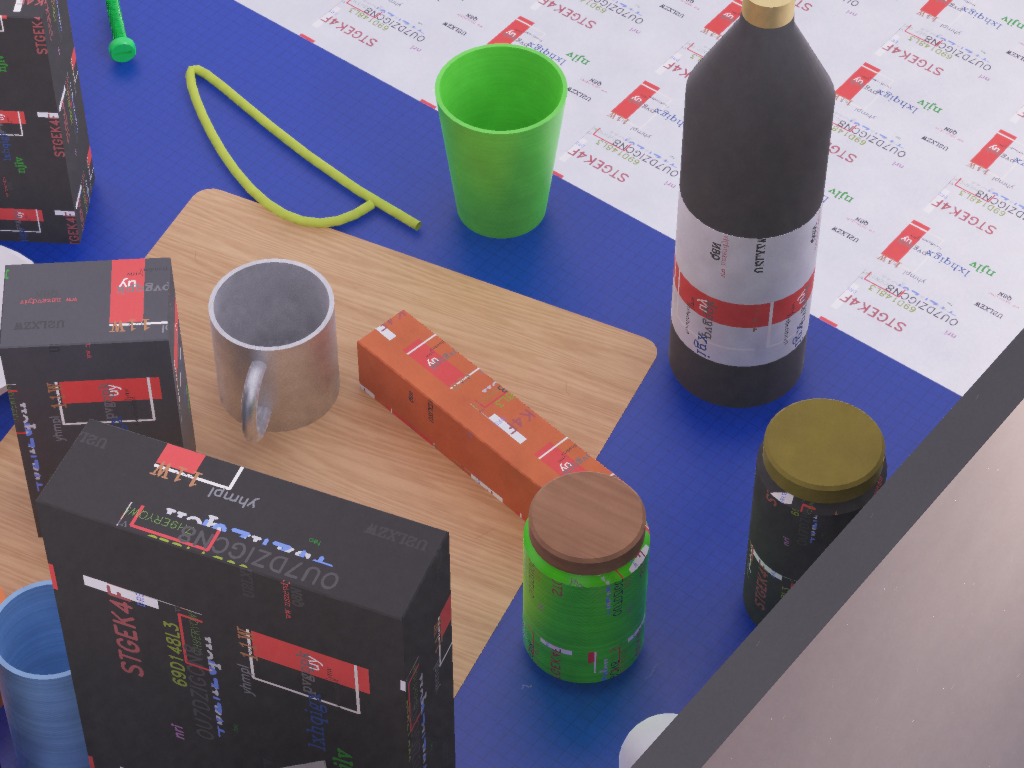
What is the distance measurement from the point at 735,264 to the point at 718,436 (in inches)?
5.27

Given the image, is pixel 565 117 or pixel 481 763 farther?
pixel 565 117

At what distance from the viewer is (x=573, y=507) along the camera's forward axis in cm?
155.1

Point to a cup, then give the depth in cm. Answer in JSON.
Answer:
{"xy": [501, 162], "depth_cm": 179.1}

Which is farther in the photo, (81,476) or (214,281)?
(214,281)

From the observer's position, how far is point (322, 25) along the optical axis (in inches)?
129.04

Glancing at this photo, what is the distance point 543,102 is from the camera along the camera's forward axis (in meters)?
1.836

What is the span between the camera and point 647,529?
5.135 feet

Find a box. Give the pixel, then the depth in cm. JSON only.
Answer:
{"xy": [91, 357], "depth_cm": 156.7}

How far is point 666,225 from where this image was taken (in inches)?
120.35

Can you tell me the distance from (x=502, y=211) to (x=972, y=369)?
3.919 feet

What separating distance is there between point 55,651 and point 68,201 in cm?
37.1

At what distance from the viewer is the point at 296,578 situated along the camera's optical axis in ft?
4.326

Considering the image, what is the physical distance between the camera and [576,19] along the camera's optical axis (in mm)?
3285

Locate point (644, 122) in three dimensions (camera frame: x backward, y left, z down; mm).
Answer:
(-3167, -153, -301)

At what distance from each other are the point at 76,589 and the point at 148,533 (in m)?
0.081

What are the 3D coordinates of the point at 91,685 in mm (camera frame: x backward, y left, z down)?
(-1461, 224, 160)

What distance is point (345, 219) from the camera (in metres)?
1.861

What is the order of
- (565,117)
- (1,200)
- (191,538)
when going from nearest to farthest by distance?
(191,538), (1,200), (565,117)
